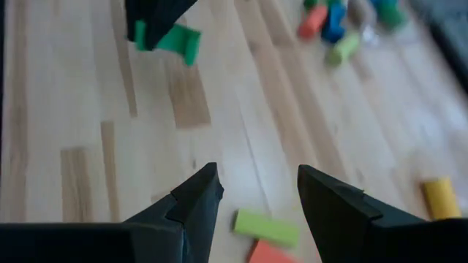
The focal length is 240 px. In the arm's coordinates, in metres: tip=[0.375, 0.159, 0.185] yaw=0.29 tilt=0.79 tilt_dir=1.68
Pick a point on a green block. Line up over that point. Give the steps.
Green block: pixel (254, 225)
Where the gripper would land: (219, 212)
Error right in the image: about 0.038 m
Error up in the image: about -0.016 m
Image right, in the arm's axes = (cos(yaw), sin(yaw)) = (cos(0.29), sin(0.29)) = (0.958, 0.286)
Image up, in the arm's axes = (-sin(yaw), cos(yaw)) = (-0.286, 0.958)
Move = error right * image right + error up * image up = 0.038 * (0.958, 0.286) + (-0.016) * (-0.286, 0.958) = (0.041, -0.004) m
Target = tip + move = (0.375, 0.159) + (0.041, -0.004) = (0.416, 0.155) m
Distance to move = sqrt(0.041^2 + (-0.004)^2) = 0.041 m
Lined up already (within 0.02 m)? 0.041 >= 0.02, so no
